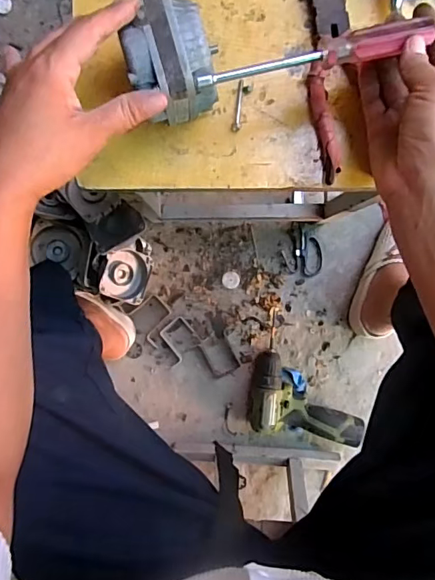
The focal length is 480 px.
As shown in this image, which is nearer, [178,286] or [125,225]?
[125,225]

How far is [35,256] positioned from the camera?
2.473 feet

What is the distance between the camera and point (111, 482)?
438mm

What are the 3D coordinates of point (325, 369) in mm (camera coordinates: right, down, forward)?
(193, 141, 863)

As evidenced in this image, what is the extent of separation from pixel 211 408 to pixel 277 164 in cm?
54.6

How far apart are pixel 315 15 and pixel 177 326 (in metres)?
0.561

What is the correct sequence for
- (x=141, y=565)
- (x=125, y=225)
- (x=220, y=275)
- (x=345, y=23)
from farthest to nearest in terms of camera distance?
1. (x=220, y=275)
2. (x=125, y=225)
3. (x=141, y=565)
4. (x=345, y=23)

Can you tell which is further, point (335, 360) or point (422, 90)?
point (335, 360)

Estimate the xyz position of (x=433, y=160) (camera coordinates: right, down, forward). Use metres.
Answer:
(0.140, -0.084, 0.309)

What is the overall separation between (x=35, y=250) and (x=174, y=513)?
0.467 m

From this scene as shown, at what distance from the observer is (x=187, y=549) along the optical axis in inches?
19.12

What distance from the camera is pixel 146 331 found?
852 millimetres

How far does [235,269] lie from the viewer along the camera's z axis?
2.783ft

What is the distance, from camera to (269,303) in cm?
85.1

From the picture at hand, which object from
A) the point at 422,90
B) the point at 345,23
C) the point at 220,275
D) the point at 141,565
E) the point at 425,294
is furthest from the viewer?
the point at 220,275

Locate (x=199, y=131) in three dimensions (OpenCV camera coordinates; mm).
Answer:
(-16, -140, 418)

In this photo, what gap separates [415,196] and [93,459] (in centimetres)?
33.5

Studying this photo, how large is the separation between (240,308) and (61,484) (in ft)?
1.604

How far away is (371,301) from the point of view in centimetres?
80.5

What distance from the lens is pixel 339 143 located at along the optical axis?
421mm

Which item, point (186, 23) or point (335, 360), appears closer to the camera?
point (186, 23)

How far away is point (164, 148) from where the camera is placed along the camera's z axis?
0.417 meters

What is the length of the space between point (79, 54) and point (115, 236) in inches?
17.78
